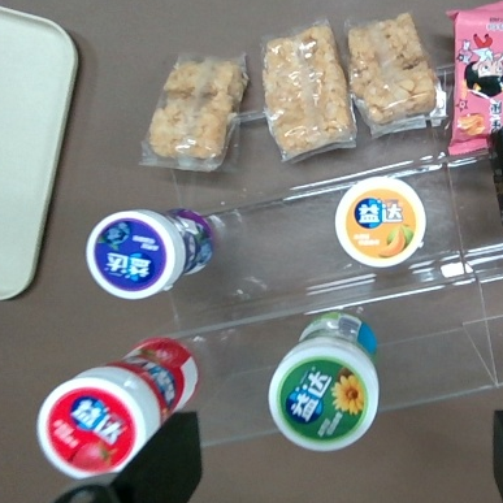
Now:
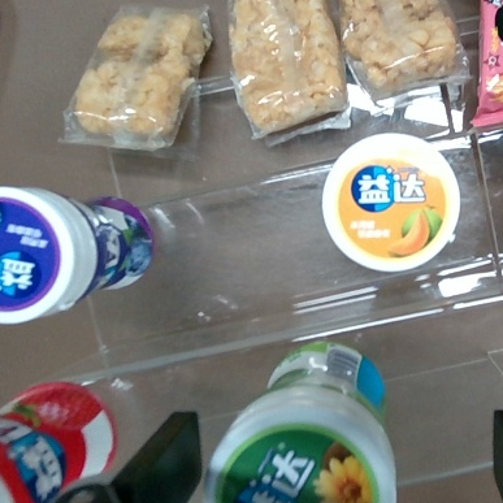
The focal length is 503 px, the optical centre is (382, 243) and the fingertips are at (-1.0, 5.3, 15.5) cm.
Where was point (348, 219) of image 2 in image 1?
[352, 232]
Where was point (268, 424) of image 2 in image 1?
[305, 357]
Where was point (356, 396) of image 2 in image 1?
[356, 344]
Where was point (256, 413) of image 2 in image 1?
[298, 351]
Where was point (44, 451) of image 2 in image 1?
[165, 377]
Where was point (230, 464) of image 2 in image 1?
[284, 378]
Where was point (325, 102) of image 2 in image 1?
[336, 134]
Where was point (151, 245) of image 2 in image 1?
[211, 243]
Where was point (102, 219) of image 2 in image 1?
[183, 227]
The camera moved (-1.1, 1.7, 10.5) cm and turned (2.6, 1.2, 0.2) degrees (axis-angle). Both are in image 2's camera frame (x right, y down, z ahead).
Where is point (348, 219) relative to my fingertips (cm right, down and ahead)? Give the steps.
Same point in image 1: (352, 232)
Lens distortion: small
Without the rotation = (352, 232) rotated by (-2.6, -1.2, -0.2) degrees = (341, 255)
Disparity in y = 255 - 219 = 36 px
Pixels from centre = 255 - 243 = 12 px
Depth = (focal length * move down - pixels from centre * move ahead) / disparity = (503 * 1.7 - 12 * 10.5) / 36 = (855.1 - 126) / 36 = 729.1 / 36 = 20.3 cm
Right of the camera = (x - centre x) * depth / focal length = (348 - 382) * 20.3 / 503 = -1.4 cm
Down from the camera = (y - centre y) * depth / focal length = (219 - 243) * 20.3 / 503 = -1.0 cm
Offset = (right, down, depth) - fingertips = (-1.4, -1.0, 20.3) - (-1.0, 5.3, 15.5) = (-0.4, -6.3, 4.8) cm
Between the fingers? no
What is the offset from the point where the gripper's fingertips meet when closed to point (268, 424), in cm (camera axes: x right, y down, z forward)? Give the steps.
Same point in image 1: (305, 357)
Lens distortion: small
Without the rotation = (305, 357) rotated by (-2.6, -1.2, -0.2) degrees = (294, 382)
Disparity in y = 382 - 424 = -42 px
Pixels from centre = 382 - 243 = 139 px
Depth = (focal length * move down - pixels from centre * move ahead) / disparity = (503 * 1.7 - 139 * 10.5) / (-42) = (855.1 - 1459.5) / (-42) = -604.4 / (-42) = 14.4 cm
Right of the camera = (x - centre x) * depth / focal length = (268 - 382) * 14.4 / 503 = -3.3 cm
Down from the camera = (y - centre y) * depth / focal length = (424 - 243) * 14.4 / 503 = 5.2 cm
Offset = (right, down, depth) - fingertips = (-3.3, 5.2, 14.4) - (-1.0, 5.3, 15.5) = (-2.3, -0.1, -1.1) cm
Between the fingers? maybe
